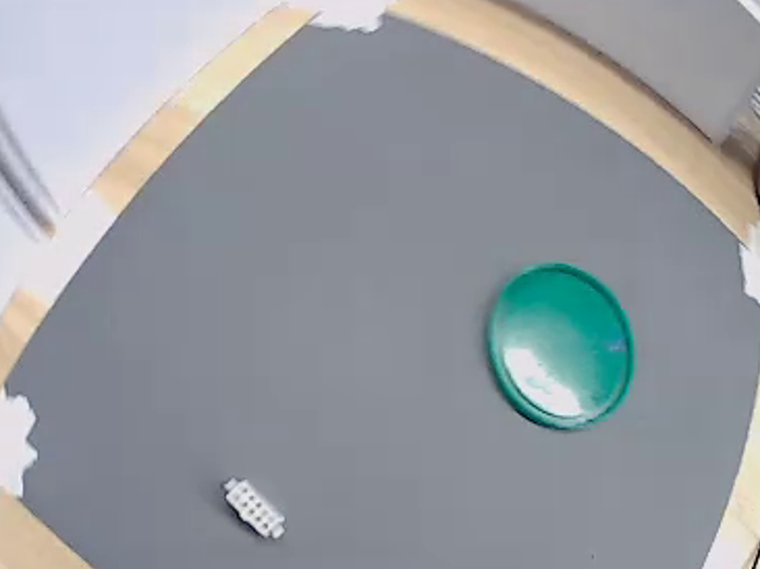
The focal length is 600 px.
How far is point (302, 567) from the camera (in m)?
0.25
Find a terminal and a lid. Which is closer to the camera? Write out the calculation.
Terminal: at (254, 505), depth ≈ 23.8 cm
Lid: at (561, 345), depth ≈ 27.6 cm
Depths: 23.8 < 27.6
Closer to the camera: terminal
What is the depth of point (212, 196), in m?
0.30
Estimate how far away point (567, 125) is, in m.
0.32
